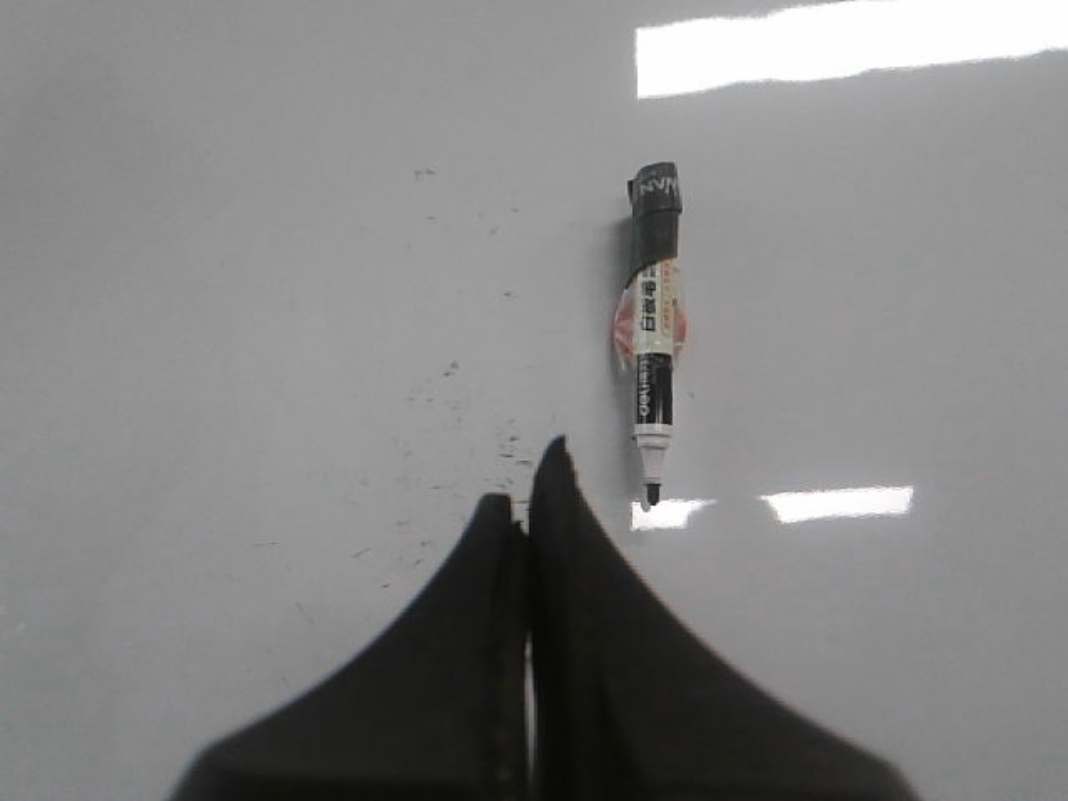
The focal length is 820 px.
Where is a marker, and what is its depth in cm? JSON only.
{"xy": [651, 334], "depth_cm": 31.9}
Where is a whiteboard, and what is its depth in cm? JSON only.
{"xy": [252, 334], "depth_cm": 35.5}
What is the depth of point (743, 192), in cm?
35.8
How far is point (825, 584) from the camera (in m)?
0.318
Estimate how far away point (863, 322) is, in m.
0.341
